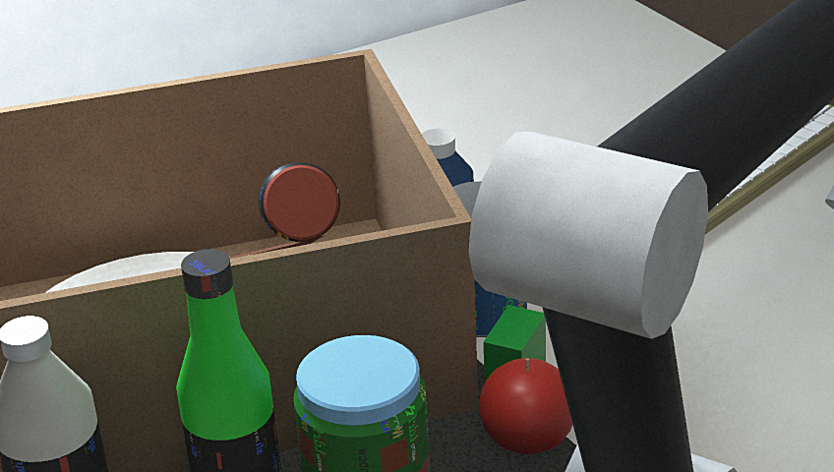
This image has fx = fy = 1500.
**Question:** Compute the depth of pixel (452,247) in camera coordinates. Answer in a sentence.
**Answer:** Its depth is about 106.4 centimeters.

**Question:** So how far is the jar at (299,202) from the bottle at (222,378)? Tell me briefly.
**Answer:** 24.3 centimeters or so.

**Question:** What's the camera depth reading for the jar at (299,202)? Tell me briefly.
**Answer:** Close to 114.8 centimeters.

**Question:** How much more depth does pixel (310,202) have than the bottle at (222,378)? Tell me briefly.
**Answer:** Something like 21.3 centimeters.

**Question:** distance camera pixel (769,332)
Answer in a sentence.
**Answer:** Its depth is about 121.6 centimeters.

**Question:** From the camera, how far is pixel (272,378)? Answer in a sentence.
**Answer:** That's 108.1 centimeters.

